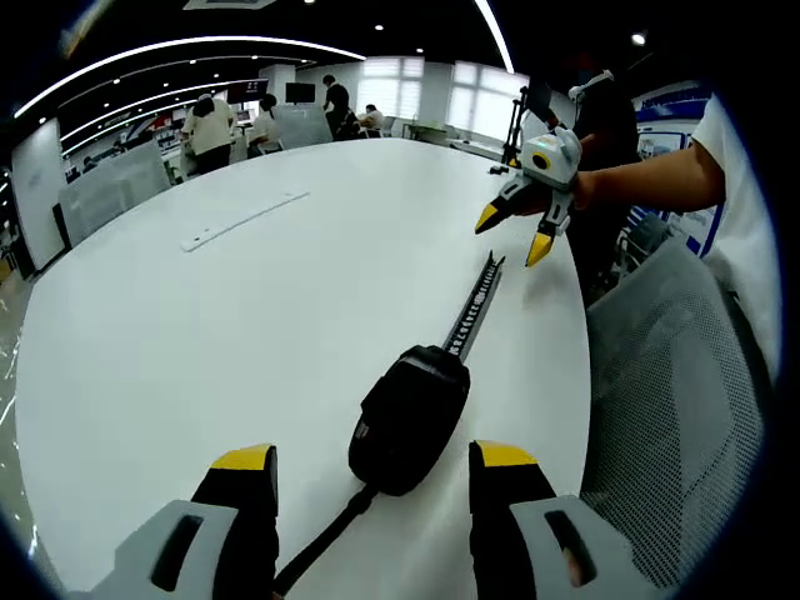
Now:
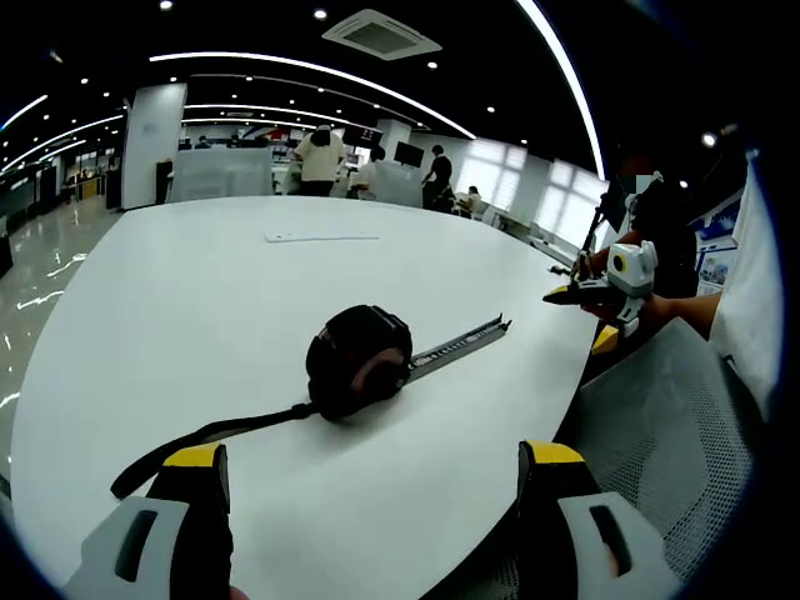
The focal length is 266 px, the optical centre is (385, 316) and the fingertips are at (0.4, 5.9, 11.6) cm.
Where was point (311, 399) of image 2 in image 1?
[363, 483]
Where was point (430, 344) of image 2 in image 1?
[442, 325]
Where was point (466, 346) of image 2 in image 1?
[480, 310]
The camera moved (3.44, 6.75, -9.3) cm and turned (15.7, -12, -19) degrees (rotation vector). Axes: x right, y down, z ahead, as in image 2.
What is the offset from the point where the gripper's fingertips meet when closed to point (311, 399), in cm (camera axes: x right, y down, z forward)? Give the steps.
Match in image 1: (363, 483)
Lens distortion: too large to triangulate
Depth by eye ~ 20.9 cm
Right of the camera ~ -6.1 cm
Down from the camera ~ 6.9 cm
From the fingertips = (right, down, depth) - fingertips = (-6.1, 6.9, 20.9) - (0.4, 5.9, 11.6) = (-6.5, 1.0, 9.3) cm
Between the fingers? no
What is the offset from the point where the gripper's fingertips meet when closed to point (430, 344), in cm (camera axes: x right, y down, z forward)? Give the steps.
Match in image 1: (442, 325)
Lens distortion: small
Without the rotation = (442, 325) rotated by (-15.7, 12, 19) degrees = (489, 434)
Disparity in y = 434 - 344 = 90 px
Pixels from centre = 434 - 316 = 118 px
Depth = (focal length * move down - pixels from centre * move ahead) / disparity = (266 * 6.75 - 118 * (-9.3)) / 90 = (1795.5 - (-1097.4)) / 90 = 2892.9 / 90 = 32.1 cm
Right of the camera = (x - centre x) * depth / focal length = (430 - 385) * 32.1 / 266 = 5.4 cm
Down from the camera = (y - centre y) * depth / focal length = (344 - 316) * 32.1 / 266 = 3.4 cm
From the fingertips = (right, down, depth) - fingertips = (5.4, 3.4, 32.1) - (0.4, 5.9, 11.6) = (5.0, -2.5, 20.5) cm
Between the fingers? no
